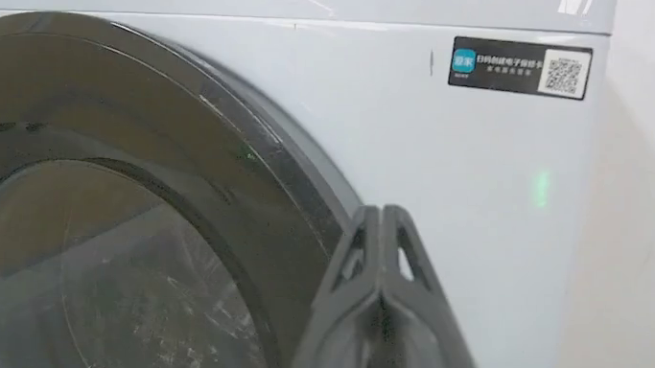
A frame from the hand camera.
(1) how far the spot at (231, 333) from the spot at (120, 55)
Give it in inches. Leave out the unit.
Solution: 8.2
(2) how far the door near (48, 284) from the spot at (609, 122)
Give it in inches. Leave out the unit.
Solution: 27.7
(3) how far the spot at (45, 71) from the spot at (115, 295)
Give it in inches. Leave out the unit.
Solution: 7.5
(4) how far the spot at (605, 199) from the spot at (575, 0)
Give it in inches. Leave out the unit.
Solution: 21.6
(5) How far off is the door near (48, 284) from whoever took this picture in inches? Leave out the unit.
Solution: 16.3
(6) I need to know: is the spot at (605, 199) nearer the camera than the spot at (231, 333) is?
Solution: nope
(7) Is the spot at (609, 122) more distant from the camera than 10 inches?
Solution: yep
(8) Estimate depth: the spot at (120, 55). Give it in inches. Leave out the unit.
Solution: 10.2
